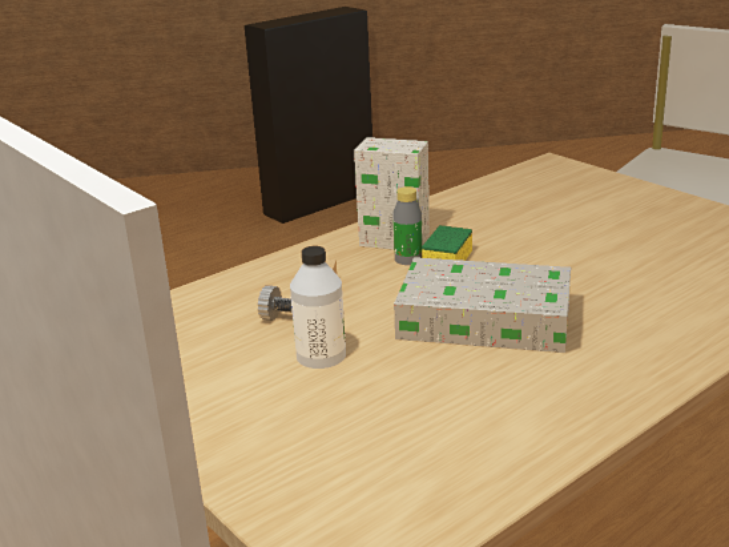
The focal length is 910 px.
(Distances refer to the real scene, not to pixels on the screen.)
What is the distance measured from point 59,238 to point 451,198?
1112 millimetres

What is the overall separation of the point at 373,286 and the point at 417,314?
178 millimetres

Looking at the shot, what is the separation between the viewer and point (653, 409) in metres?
1.05

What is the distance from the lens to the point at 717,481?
7.034 ft

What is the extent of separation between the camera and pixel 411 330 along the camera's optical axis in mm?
1202

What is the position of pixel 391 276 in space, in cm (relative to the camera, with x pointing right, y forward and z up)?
(4.2, 138.3, -0.4)

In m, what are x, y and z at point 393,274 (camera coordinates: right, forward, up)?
(0.044, 1.387, -0.002)

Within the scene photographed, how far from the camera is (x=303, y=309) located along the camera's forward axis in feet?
3.69

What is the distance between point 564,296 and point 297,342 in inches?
13.89

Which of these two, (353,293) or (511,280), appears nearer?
(511,280)

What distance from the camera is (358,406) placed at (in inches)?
42.55

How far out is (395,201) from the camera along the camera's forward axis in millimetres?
1428

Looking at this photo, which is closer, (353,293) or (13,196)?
(13,196)

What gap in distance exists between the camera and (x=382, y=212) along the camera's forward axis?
1.44 meters

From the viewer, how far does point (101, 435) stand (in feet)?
2.21

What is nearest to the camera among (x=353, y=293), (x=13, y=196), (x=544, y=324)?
(x=13, y=196)

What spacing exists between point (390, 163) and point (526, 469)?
0.59m
